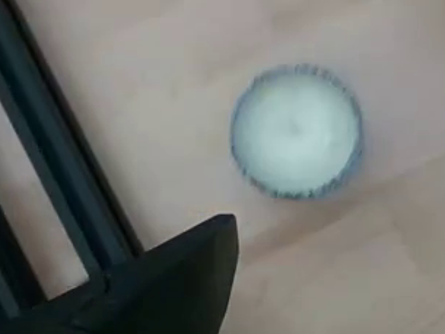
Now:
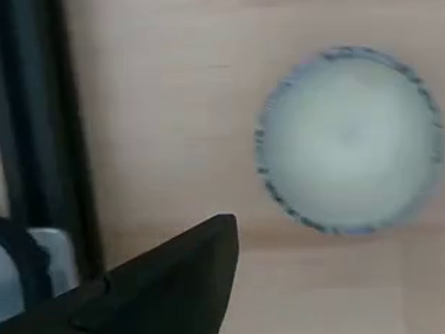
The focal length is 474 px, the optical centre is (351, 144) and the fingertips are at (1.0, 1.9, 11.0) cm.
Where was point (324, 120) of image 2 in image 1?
[272, 124]
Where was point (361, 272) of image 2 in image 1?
[361, 230]
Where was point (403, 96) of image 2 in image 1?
[318, 87]
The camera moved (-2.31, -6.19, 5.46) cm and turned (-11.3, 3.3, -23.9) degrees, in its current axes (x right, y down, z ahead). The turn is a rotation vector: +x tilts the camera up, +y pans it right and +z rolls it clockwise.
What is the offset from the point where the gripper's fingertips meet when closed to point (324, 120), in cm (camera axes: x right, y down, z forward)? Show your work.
Match in image 1: (272, 124)
Lens distortion: small
With the camera's turn undone = (272, 124) rotated by (11.3, -3.3, 23.9) degrees = (277, -8)
Parallax in y = -8 - 120 = -128 px
Pixels from centre = -8 - 144 = -152 px
Depth = (focal length * move down - pixels from centre * move ahead) / parallax = (474 * (-6.19) - (-152) * 5.46) / (-128) = (-2934.06 - (-829.92)) / (-128) = -2104.14 / (-128) = 16.4 cm
Right of the camera = (x - centre x) * depth / focal length = (324 - 351) * 16.4 / 474 = -0.9 cm
Down from the camera = (y - centre y) * depth / focal length = (120 - 144) * 16.4 / 474 = -0.8 cm
From the fingertips = (right, down, depth) - fingertips = (-0.9, -0.8, 16.4) - (1.0, 1.9, 11.0) = (-1.9, -2.7, 5.4) cm
If I closed now, would that point be between the fingertips? no
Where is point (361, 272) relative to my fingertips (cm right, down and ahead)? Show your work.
Match in image 1: (361, 230)
Lens distortion: small
With the camera's turn undone = (361, 230) rotated by (11.3, -3.3, 23.9) degrees = (318, 129)
Parallax in y = 129 - 272 = -143 px
Pixels from centre = 129 - 144 = -15 px
Depth = (focal length * move down - pixels from centre * move ahead) / parallax = (474 * (-6.19) - (-15) * 5.46) / (-143) = (-2934.06 - (-81.9)) / (-143) = -2852.16 / (-143) = 19.9 cm
Right of the camera = (x - centre x) * depth / focal length = (361 - 351) * 19.9 / 474 = 0.4 cm
Down from the camera = (y - centre y) * depth / focal length = (272 - 144) * 19.9 / 474 = 5.4 cm
From the fingertips = (right, down, depth) - fingertips = (0.4, 5.4, 19.9) - (1.0, 1.9, 11.0) = (-0.6, 3.5, 8.9) cm
If I closed now, would that point be between the fingertips? no
